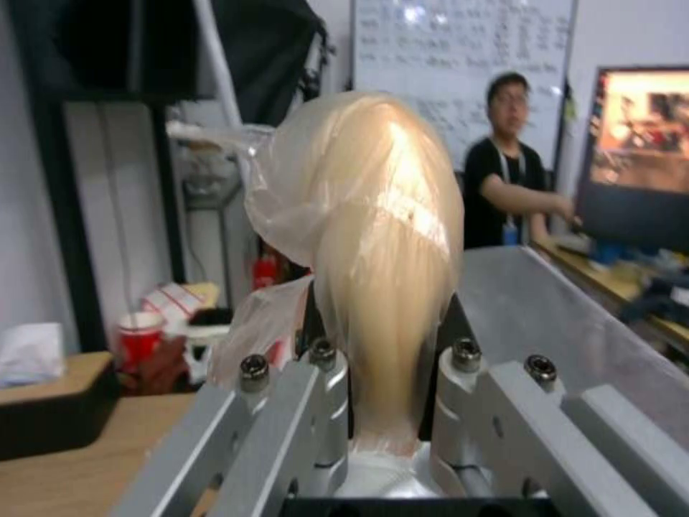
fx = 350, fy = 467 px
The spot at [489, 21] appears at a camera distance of 219.1 centimeters.
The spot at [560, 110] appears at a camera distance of 234.8 centimeters.
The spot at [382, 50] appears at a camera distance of 215.7 centimeters.
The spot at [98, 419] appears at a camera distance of 57.2 centimeters.
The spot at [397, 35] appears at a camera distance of 214.7 centimeters.
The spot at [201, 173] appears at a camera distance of 162.8 centimeters.
